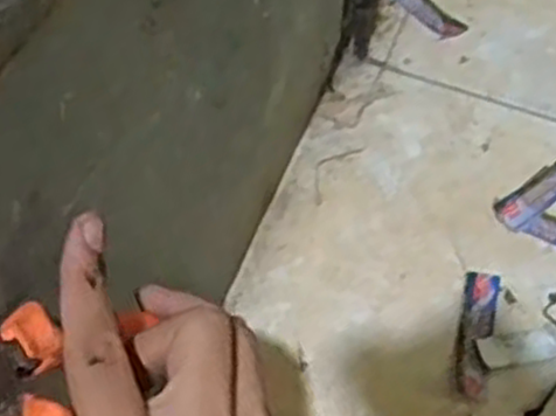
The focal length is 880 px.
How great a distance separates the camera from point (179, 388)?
1.020 ft

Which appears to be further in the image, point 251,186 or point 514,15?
point 514,15

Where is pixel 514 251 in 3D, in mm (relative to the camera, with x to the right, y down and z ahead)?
(171, 32, 632)

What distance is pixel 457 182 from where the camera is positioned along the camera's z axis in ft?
2.192

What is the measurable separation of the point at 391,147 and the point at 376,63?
88 mm

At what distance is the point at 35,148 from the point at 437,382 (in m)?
0.362

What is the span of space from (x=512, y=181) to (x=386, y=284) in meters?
0.135

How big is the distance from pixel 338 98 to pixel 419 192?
0.111 metres

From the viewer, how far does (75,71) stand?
1.016 ft

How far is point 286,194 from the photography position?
66.7 cm

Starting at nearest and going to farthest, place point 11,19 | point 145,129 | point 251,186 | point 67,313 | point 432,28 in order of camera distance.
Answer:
1. point 11,19
2. point 67,313
3. point 145,129
4. point 251,186
5. point 432,28

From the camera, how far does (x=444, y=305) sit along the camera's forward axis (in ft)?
1.993

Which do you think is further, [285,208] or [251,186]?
[285,208]

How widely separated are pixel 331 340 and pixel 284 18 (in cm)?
21.8

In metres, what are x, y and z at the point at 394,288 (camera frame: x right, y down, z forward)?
(0.081, 0.056, 0.615)

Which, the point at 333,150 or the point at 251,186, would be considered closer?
the point at 251,186

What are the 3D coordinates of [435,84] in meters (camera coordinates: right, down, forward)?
(0.130, -0.102, 0.726)

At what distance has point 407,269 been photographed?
62.5 centimetres

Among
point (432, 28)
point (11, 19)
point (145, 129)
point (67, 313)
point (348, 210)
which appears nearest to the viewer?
point (11, 19)

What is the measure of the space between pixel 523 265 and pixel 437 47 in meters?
0.223

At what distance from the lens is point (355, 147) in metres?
0.693

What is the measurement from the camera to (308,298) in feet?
2.024

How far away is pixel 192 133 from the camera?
1.464 ft
